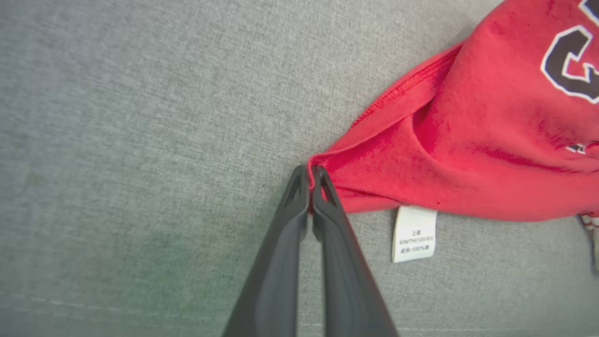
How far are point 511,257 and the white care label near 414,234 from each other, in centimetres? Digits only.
10

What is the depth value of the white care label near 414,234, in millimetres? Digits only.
122

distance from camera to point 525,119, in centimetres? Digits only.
13

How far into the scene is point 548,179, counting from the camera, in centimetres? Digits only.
15

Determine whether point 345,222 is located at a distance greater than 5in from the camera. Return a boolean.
False

